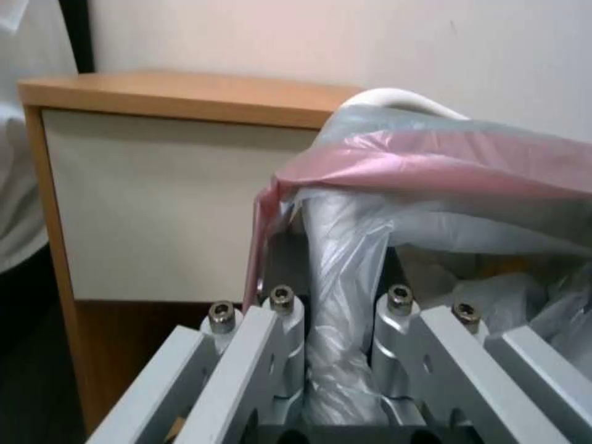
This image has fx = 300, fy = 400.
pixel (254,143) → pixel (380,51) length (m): 0.40
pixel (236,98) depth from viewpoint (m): 0.27
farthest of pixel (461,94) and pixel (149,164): pixel (461,94)
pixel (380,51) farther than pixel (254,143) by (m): 0.30
